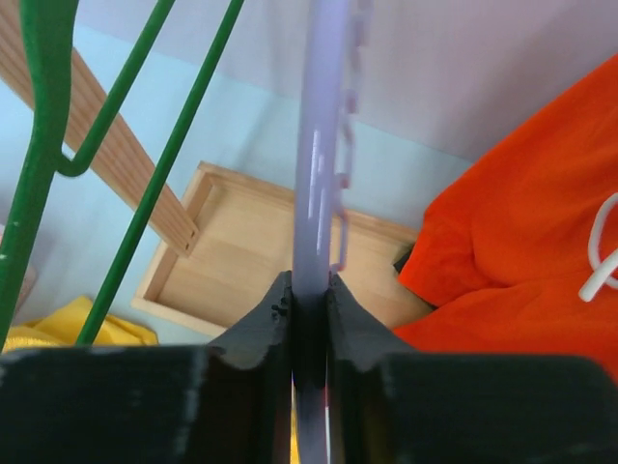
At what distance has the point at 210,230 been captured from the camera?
1.957 ft

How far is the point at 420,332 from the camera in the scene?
0.533 m

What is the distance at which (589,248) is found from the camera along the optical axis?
10.58 inches

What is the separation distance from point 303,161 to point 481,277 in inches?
17.95

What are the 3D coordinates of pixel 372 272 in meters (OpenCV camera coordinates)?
(0.091, 0.058, 0.587)

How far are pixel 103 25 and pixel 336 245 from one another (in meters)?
0.611

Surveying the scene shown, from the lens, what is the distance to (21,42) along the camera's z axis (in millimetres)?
210

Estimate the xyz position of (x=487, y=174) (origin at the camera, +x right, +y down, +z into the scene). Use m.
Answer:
(0.224, -0.077, 0.484)

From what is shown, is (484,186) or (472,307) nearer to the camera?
(472,307)

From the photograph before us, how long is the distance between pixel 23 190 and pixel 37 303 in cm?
51.8

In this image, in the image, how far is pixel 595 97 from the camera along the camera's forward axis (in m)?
0.324

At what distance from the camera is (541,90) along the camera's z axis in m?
0.488

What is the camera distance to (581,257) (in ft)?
0.942

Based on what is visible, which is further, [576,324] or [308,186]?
[576,324]

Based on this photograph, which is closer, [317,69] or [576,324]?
[317,69]

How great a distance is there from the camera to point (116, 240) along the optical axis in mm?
590

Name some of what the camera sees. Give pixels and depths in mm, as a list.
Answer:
- bar [323, 146]: 111 mm

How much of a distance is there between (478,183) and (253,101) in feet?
1.373
